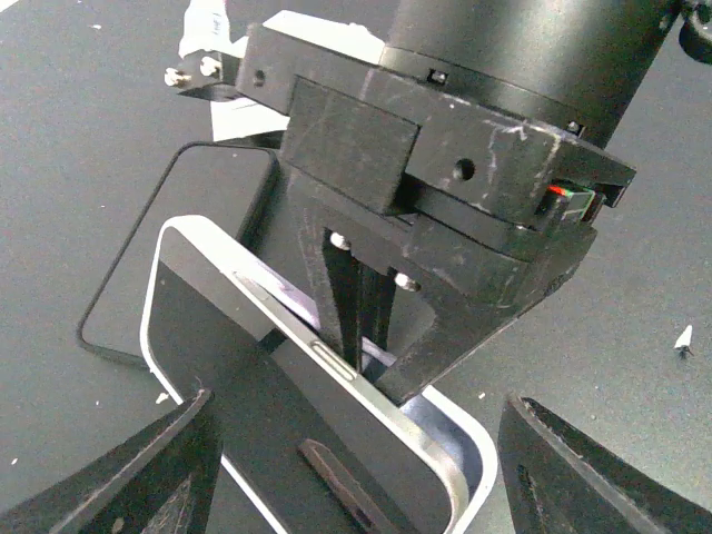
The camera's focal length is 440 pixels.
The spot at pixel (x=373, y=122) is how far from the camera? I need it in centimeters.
6.7 cm
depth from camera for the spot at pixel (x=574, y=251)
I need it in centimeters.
9.2 cm
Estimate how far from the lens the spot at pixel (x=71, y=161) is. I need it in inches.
12.7 in
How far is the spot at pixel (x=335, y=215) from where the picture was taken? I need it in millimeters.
106 mm
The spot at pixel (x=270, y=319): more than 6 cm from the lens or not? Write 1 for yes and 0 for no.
1
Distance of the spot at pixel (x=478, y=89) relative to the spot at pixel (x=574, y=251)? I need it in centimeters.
4.0 cm
